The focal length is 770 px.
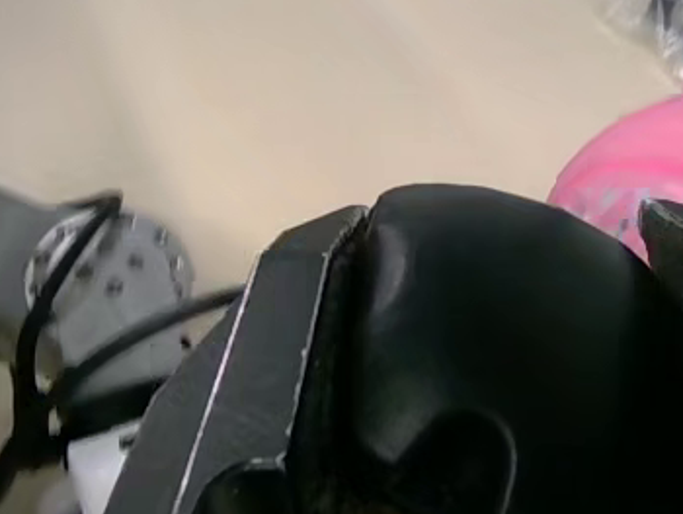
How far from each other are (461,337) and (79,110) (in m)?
0.478

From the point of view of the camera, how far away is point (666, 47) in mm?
674

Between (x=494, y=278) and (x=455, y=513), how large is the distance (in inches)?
0.89

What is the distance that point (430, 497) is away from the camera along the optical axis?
6.8cm

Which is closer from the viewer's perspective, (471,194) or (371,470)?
(371,470)

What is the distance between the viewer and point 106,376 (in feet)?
0.851

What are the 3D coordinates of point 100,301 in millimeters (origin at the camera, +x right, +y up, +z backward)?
(-81, -14, -274)

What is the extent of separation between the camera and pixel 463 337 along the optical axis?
0.071 meters

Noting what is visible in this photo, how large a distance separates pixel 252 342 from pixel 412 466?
0.017 meters

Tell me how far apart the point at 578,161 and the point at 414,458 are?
0.918ft

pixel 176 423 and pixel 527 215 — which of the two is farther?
pixel 527 215

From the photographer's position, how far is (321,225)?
0.087 metres

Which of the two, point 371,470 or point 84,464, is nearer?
point 371,470

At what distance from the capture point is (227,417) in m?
0.063

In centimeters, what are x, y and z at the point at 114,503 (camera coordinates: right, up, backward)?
(-1.7, -1.8, -6.1)

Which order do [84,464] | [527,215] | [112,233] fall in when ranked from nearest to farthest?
[527,215]
[84,464]
[112,233]

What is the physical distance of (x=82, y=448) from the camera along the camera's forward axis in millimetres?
234

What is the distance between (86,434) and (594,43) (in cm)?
61.1

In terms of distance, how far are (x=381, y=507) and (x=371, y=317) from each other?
17 mm

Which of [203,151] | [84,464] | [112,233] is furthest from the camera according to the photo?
[203,151]

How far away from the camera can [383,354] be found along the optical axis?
73 mm

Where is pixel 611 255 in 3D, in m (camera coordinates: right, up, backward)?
(0.030, 0.000, -0.084)

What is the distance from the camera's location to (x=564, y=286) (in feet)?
0.254
